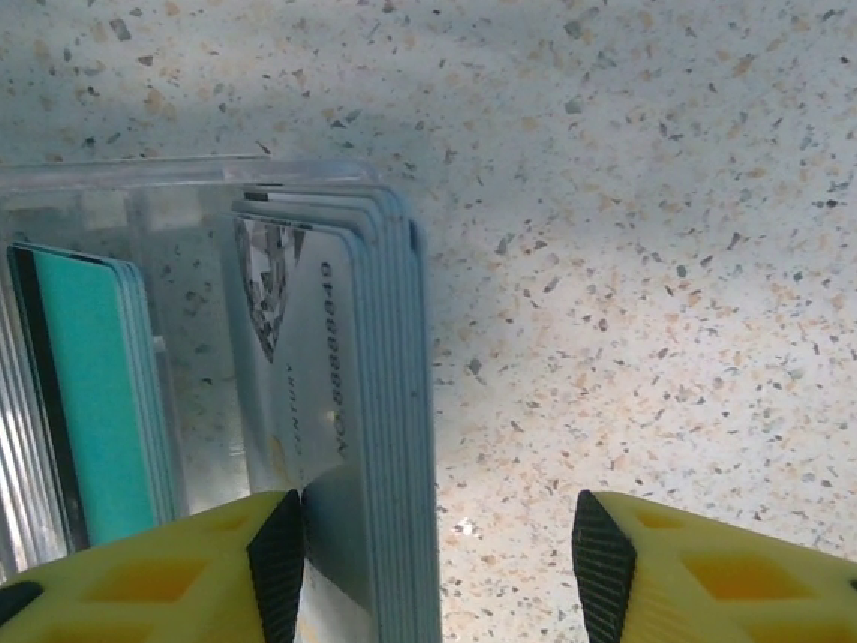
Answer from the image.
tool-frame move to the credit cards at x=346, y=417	left 0.012 metres, up 0.025 metres, back 0.007 metres
